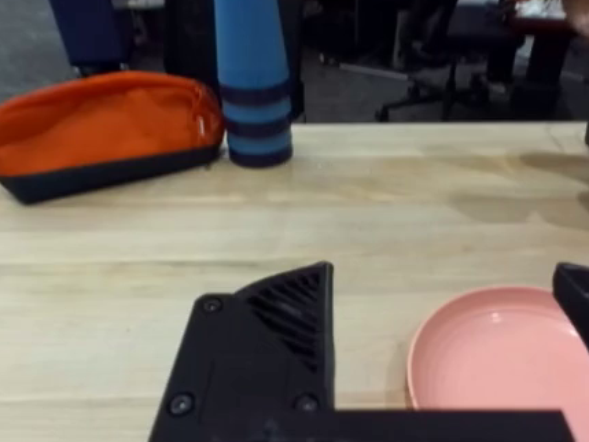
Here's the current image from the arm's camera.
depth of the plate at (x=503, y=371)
13.3 in
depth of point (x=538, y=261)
16.8 in
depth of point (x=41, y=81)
135.8 in
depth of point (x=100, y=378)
14.0 in
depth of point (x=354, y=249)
17.8 in
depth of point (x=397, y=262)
17.2 in
